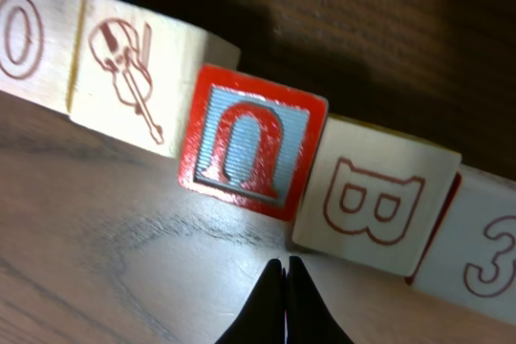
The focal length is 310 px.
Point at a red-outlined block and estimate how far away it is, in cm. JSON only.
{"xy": [257, 116], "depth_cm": 6.8}
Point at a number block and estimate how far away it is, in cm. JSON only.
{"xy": [505, 257], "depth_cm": 6.7}
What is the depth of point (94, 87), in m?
0.073
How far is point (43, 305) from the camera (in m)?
0.128
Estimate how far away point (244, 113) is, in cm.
6.9
